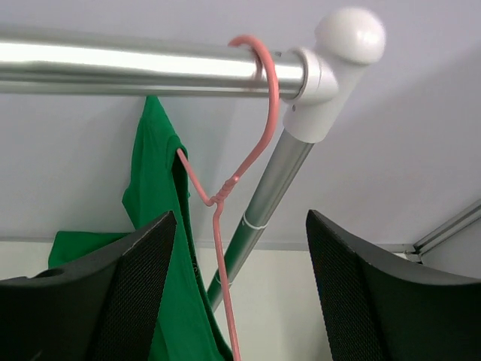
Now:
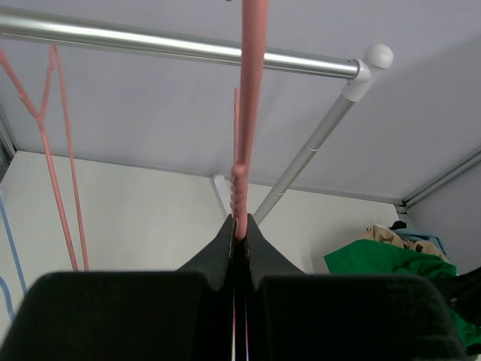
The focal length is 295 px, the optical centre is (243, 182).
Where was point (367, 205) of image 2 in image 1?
hidden
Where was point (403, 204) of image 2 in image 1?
[417, 251]
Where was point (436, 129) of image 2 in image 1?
[453, 160]
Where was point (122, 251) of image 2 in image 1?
out of view
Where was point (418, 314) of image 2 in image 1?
on the gripper
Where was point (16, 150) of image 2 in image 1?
out of view
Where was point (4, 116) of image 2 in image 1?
out of view
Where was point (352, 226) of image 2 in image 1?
hidden
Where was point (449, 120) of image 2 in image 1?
[470, 147]
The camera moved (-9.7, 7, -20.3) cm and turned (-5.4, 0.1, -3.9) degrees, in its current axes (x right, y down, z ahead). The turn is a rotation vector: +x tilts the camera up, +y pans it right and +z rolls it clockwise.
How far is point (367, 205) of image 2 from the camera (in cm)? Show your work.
Same point in image 1: hidden, so can't triangulate
Depth ≈ 96.3 cm
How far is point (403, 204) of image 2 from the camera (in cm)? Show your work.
Same point in image 1: (417, 251)
Lens distortion: small
Corrected for the turn = (417, 251) rotated by (5.4, -0.1, 3.9) degrees = (409, 234)
Parallax in y = 234 − 204 = 30 px
Pixels from centre = 234 − 182 = 52 px
Depth = (focal length × move down − pixels from centre × move ahead) ÷ parallax = (295 × 7 − 52 × (-20.3)) ÷ 30 = (2065 − (-1055.6)) ÷ 30 = 3120.6 ÷ 30 = 104.0 cm
